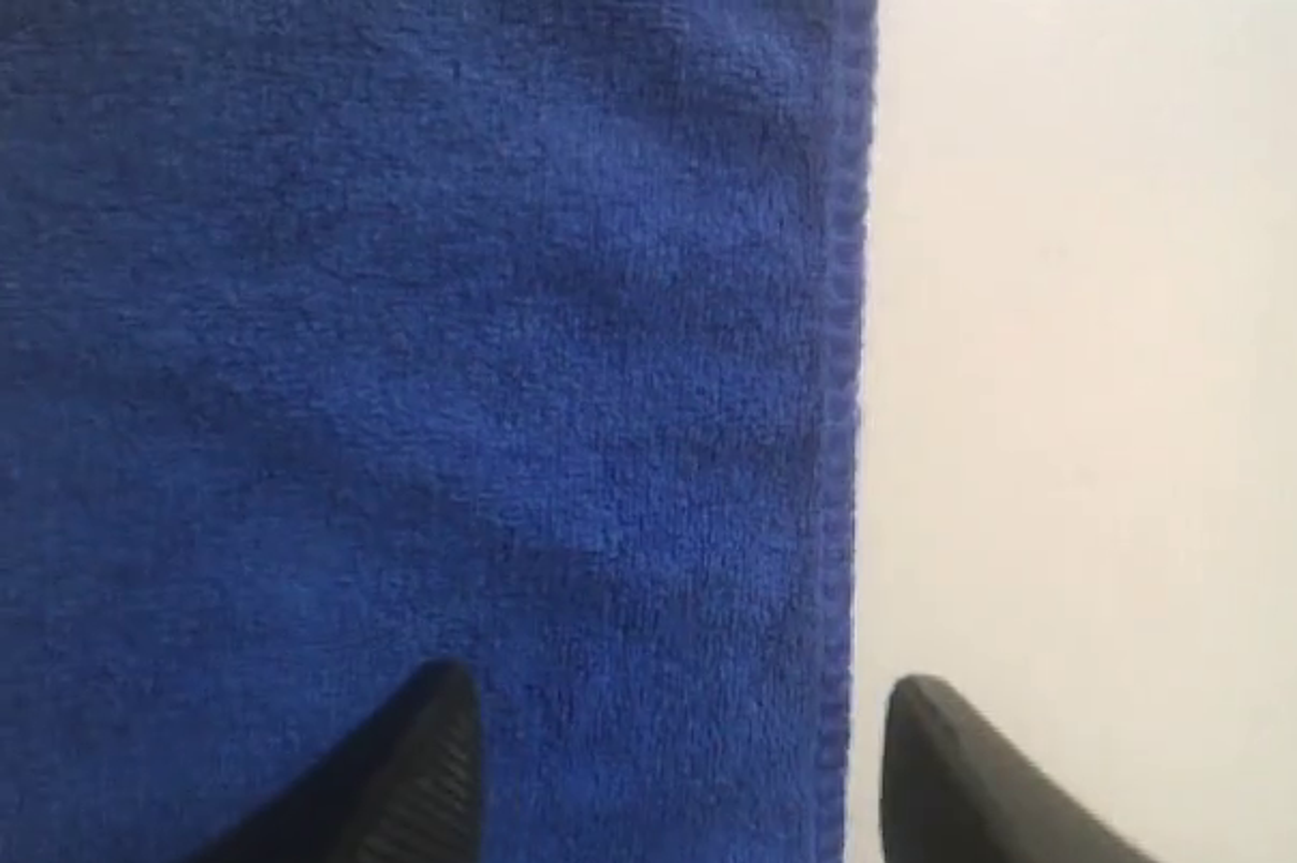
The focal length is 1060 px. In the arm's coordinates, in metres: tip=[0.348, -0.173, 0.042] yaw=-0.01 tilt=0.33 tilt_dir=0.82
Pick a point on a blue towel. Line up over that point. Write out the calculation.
Blue towel: pixel (432, 320)
Going straight down, the gripper lands at: (617, 658)
Error right in the image ≈ -0.026 m
Error up in the image ≈ 0.050 m
Image right, in the arm's axes = (cos(yaw), sin(yaw)) = (cos(-0.01), sin(-0.01)) = (1.000, -0.010)
Image up, in the arm's axes = (-sin(yaw), cos(yaw)) = (0.010, 1.000)
Move = error right × image right + error up × image up = -0.026 × (1.000, -0.010) + 0.050 × (0.010, 1.000) = (-0.025, 0.050) m
Goal = tip + move = (0.348, -0.173) + (-0.025, 0.050) = (0.323, -0.123) m
Length of the move = √((-0.025)² + 0.050²) = 0.056 m
Lined up already (within 0.02 m)? 0.056 ≥ 0.02, so no
